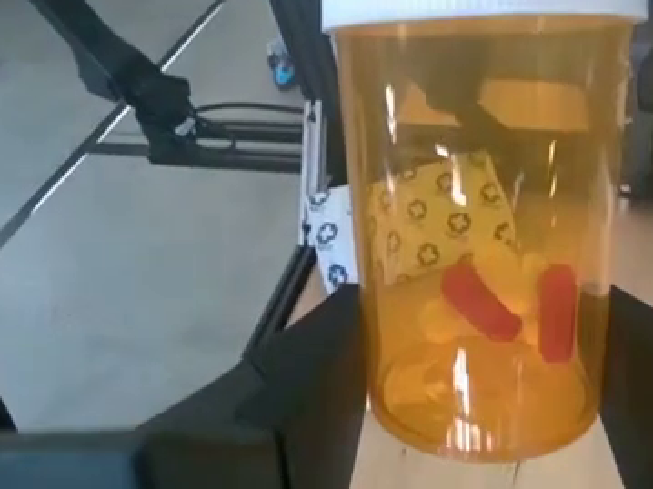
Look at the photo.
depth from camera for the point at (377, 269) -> 90 mm
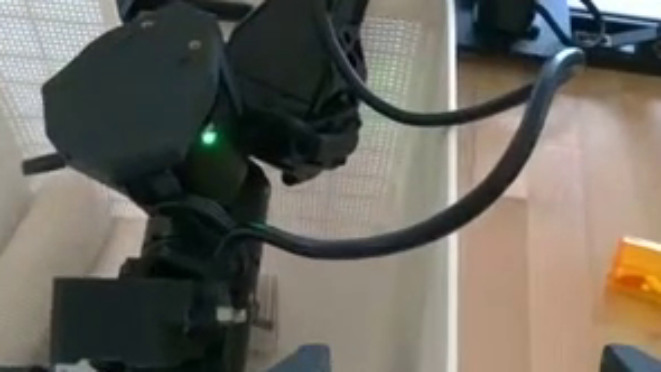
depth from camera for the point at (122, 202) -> 548 mm
